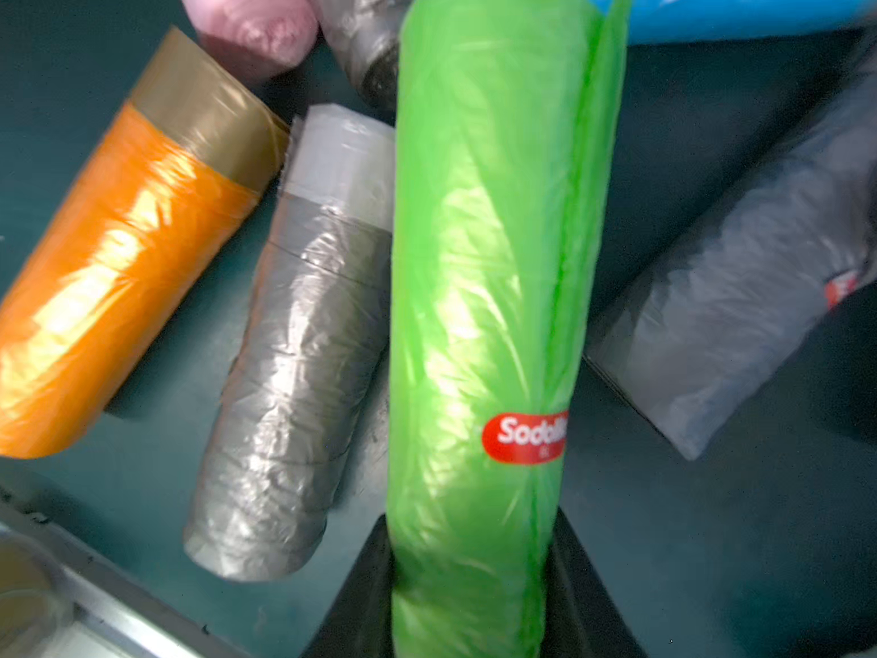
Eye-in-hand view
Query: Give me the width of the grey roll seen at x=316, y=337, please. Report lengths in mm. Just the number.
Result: 44
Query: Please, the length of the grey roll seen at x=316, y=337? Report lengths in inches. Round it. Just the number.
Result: 6
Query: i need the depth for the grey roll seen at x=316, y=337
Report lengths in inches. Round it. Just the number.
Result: 5
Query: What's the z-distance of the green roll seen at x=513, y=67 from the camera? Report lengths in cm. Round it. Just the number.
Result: 6
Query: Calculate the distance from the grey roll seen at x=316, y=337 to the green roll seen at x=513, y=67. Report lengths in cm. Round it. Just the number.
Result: 9
